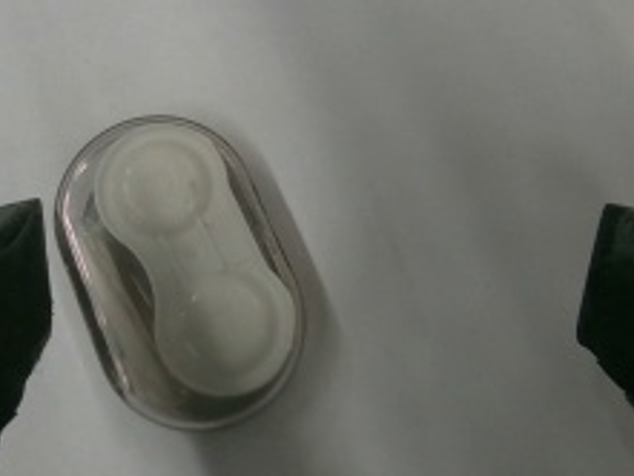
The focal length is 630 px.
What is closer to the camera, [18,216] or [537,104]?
[18,216]

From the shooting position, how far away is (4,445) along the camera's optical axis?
12.8cm

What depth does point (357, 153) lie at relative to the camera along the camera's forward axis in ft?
0.47

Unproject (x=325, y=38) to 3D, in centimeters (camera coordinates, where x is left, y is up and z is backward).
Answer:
(-0.2, 4.8, -14.9)

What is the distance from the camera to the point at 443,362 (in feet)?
0.45

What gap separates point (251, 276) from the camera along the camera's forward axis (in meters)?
0.12

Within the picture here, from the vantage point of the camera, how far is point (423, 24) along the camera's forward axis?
0.15m

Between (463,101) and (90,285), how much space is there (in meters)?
0.09

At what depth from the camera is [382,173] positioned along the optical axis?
14.4 centimetres

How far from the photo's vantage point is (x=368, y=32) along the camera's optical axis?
0.15m

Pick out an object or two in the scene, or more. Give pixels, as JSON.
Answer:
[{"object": "small clear oval case", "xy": [182, 273]}]

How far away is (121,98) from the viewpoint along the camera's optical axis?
14.3cm

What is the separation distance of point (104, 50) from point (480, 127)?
0.299 feet

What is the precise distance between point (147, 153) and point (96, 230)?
0.02 m

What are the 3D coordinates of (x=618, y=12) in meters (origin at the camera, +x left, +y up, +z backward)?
(-0.072, 0.055, -0.155)

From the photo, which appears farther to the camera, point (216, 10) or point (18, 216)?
point (216, 10)

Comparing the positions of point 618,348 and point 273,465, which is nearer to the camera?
point 618,348

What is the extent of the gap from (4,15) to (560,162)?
0.451 feet
